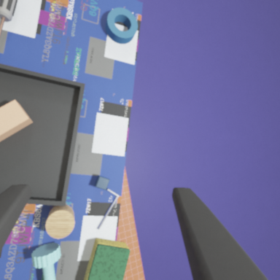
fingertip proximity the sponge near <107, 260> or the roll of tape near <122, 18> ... The sponge
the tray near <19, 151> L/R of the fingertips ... Left
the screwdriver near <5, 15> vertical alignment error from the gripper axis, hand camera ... Up 3.2 in
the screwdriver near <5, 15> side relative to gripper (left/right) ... Left
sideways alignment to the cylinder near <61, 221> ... Left 3.3 in
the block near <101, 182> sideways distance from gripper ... Left 1.2 in
